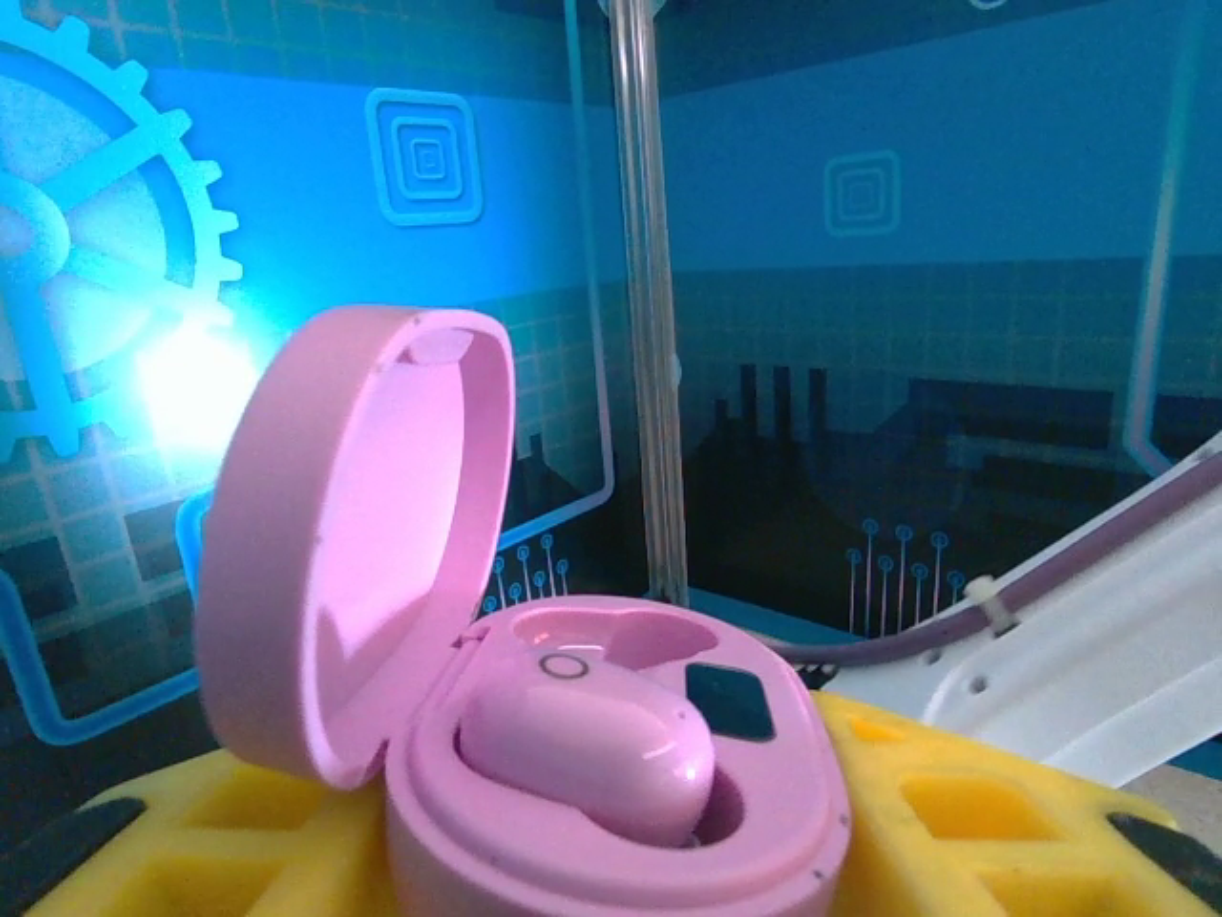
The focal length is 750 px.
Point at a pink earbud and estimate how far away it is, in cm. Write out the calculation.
Position in the image: (575, 730)
Opposite edges: (565, 803), (623, 670)
Apparent size = √((623 − 565)² + (803 − 670)²) = 145 px
Actual size ≈ 1.4 cm
Distance from the camera = focal length × actual size / apparent size = 750 × 1.4 / 145 = 7.2 cm
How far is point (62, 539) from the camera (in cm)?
50.3
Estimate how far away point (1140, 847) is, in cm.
6.1
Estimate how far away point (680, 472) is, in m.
0.954
